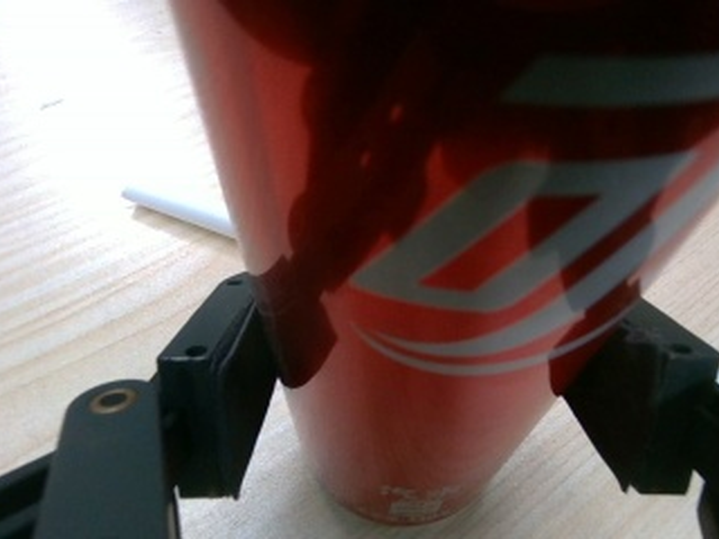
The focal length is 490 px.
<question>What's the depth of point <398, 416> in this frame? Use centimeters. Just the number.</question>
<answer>7.0</answer>
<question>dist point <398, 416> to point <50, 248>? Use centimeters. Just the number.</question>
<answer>16.3</answer>
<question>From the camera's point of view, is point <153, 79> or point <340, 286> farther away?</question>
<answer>point <153, 79></answer>
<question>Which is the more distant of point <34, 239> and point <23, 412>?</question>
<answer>point <34, 239></answer>
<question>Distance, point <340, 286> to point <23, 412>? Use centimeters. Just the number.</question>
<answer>13.5</answer>
